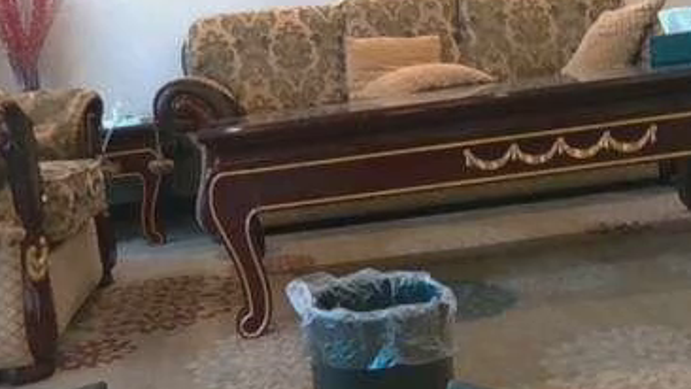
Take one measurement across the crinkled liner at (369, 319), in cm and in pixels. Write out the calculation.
True span ≈ 21.9 cm
Edges: (301, 319), (454, 319)
Span in the image = 454 - 301 = 153 px
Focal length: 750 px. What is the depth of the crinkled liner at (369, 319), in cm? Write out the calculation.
Depth = focal length · true span / span in the image = 750 · 21.9 / 153 = 107.4 cm
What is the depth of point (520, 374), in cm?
140.9
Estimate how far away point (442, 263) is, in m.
2.266
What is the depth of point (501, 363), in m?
1.472
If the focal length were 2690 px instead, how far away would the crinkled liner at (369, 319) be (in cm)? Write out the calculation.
Depth = focal length · true span / span in the image = 2690 · 21.9 / 153 = 385.0 cm
